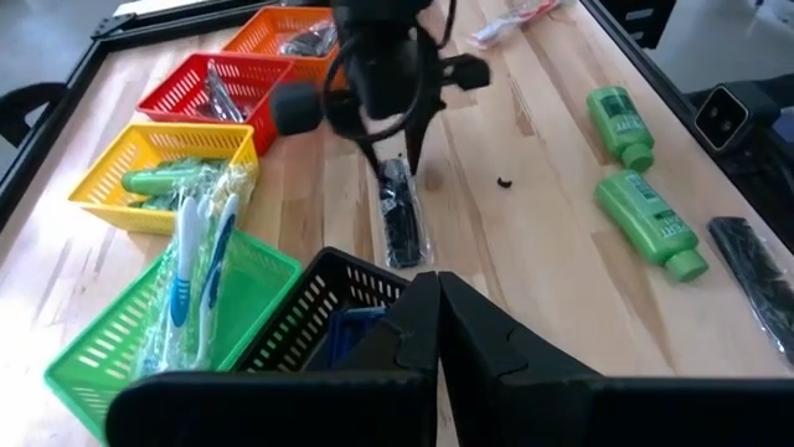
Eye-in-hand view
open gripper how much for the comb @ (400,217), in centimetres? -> 3.5
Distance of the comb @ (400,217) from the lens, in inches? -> 14.2
